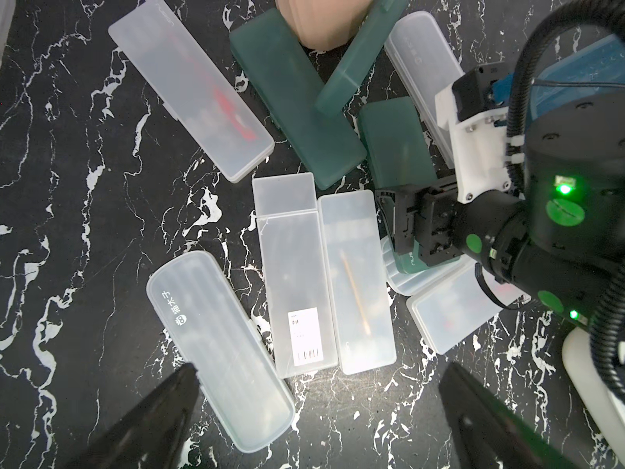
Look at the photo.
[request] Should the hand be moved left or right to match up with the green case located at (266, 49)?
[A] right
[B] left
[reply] [B]
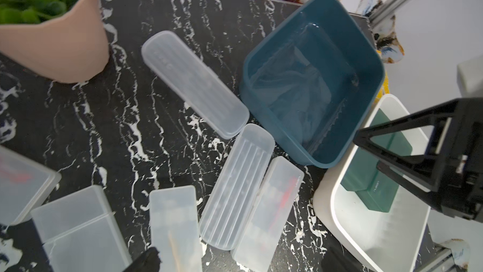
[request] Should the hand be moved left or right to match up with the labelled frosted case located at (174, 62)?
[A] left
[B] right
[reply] [A]
